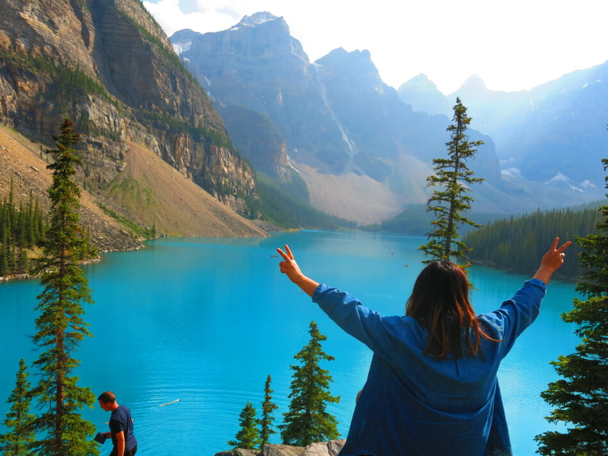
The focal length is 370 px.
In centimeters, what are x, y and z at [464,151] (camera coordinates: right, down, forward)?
(688, -330, 1596)

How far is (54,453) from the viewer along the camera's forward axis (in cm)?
1106

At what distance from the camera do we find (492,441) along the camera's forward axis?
2820mm

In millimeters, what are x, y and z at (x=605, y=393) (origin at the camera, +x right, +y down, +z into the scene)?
(5765, 3167, 7105)

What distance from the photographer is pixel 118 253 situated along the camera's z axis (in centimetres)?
6994

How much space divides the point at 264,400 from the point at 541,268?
1951cm

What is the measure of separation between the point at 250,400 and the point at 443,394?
19546mm

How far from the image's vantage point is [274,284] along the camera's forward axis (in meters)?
54.5

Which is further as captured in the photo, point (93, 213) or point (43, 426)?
point (93, 213)

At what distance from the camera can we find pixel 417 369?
2.28m

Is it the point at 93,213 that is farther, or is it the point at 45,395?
the point at 93,213

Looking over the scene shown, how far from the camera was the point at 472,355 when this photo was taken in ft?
7.72

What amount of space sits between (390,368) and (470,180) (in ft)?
50.0

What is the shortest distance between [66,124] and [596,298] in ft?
49.7

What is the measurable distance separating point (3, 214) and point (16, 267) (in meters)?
8.02

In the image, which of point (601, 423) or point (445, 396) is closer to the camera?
point (445, 396)

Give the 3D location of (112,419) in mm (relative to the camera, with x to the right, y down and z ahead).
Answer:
(-3767, 3760, 7309)

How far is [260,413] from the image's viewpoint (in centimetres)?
1830

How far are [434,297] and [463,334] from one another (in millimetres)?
289

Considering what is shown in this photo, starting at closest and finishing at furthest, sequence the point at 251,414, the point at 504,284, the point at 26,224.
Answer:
the point at 251,414 → the point at 26,224 → the point at 504,284

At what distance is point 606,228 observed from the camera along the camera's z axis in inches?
310

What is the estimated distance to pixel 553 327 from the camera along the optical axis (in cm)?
3862

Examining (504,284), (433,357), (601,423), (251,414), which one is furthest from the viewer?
(504,284)
